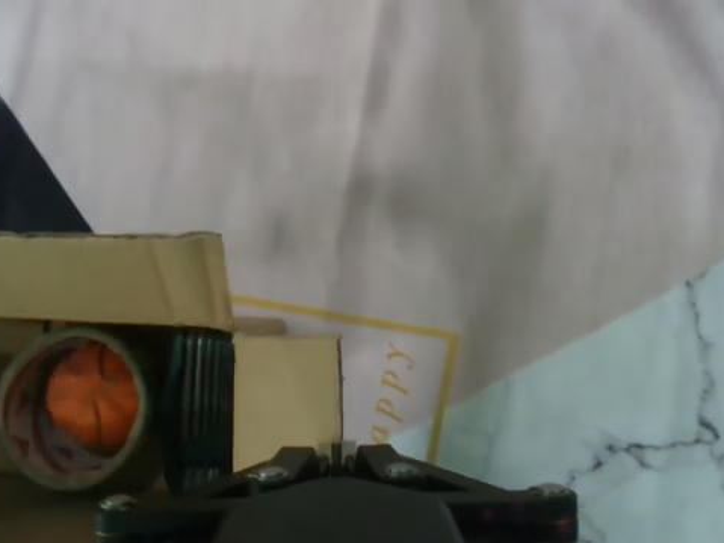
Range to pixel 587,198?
43.1 centimeters

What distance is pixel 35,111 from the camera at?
43.7 centimeters

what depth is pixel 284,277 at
42.9 centimeters

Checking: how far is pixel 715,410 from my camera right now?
42.5 centimeters

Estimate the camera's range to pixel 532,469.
42.3 centimeters

